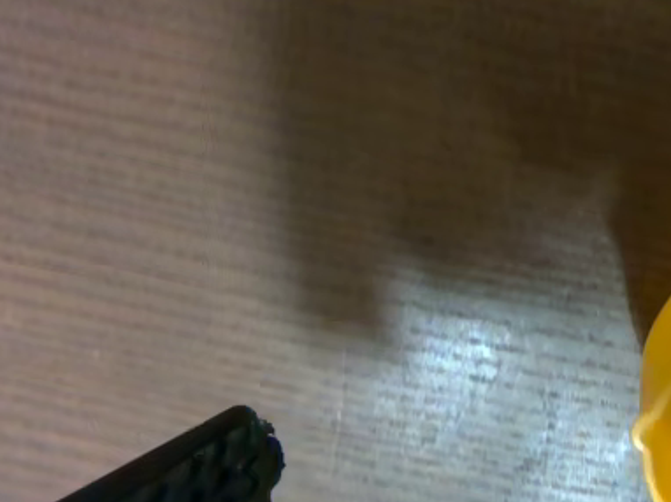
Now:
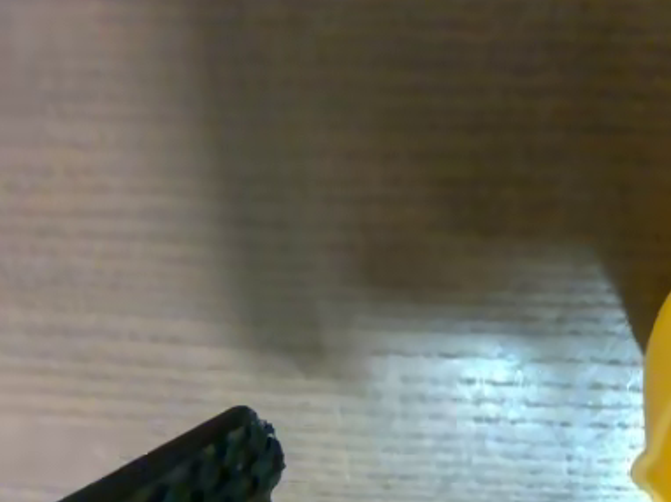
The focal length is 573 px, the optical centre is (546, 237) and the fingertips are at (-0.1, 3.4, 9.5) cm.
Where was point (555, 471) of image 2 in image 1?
[535, 437]
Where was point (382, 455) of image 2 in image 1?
[377, 398]
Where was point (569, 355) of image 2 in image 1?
[571, 331]
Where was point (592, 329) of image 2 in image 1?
[596, 310]
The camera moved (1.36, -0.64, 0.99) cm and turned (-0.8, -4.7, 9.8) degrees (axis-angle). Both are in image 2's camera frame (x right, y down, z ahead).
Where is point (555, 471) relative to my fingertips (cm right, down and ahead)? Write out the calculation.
In image 1: (535, 437)
Lens distortion: small
Corrected for the turn = (535, 437) rotated by (0.8, 4.7, -9.8) degrees = (615, 424)
Shift in x = 615 − 555 = 60 px
Pixels from centre = 615 − 546 = 69 px
Depth = (focal length × move right − pixels from centre × move ahead) / shift = (573 × 1.36 − 69 × 0.99) / 60 = (779.28 − 68.31) / 60 = 710.97 / 60 = 11.8 cm
Right of the camera = (x − centre x) × depth / focal length = (555 − 546) × 11.8 / 573 = 0.2 cm
Down from the camera = (y − centre y) × depth / focal length = (471 − 237) × 11.8 / 573 = 4.8 cm
From the fingertips = (right, down, depth) − fingertips = (0.2, 4.8, 11.8) − (-0.1, 3.4, 9.5) = (0.3, 1.4, 2.3) cm
Would closing now pinch that exact spot? no
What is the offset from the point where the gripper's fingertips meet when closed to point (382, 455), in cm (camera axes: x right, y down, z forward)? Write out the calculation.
In image 1: (377, 398)
Lens distortion: small
Corrected for the turn = (377, 398) rotated by (0.8, 4.7, -9.8) degrees = (456, 408)
Shift in x = 456 − 382 = 74 px
Pixels from centre = 456 − 546 = -90 px
Depth = (focal length × move right − pixels from centre × move ahead) / shift = (573 × 1.36 − (-90) × 0.99) / 74 = (779.28 − (-89.1)) / 74 = 868.38 / 74 = 11.7 cm
Right of the camera = (x − centre x) × depth / focal length = (382 − 546) × 11.7 / 573 = -3.3 cm
Down from the camera = (y − centre y) × depth / focal length = (455 − 237) × 11.7 / 573 = 4.5 cm
From the fingertips = (right, down, depth) − fingertips = (-3.3, 4.5, 11.7) − (-0.1, 3.4, 9.5) = (-3.2, 1.1, 2.2) cm
Would closing now pinch that exact spot? no
